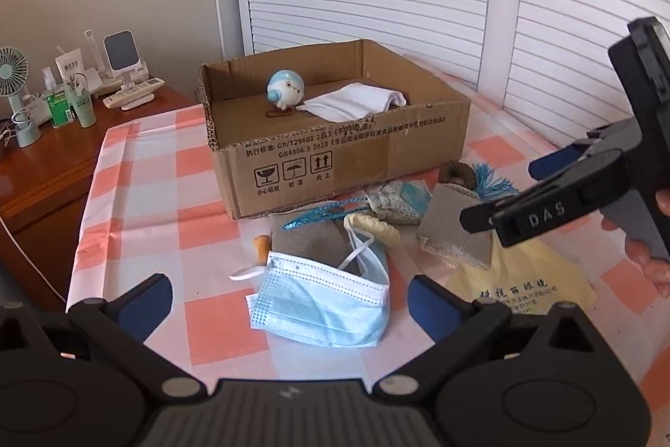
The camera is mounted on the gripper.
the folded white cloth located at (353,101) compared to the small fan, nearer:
the folded white cloth
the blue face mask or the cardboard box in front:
the blue face mask
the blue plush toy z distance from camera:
0.437 m
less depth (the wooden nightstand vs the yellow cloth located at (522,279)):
the yellow cloth
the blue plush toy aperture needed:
0.046 m
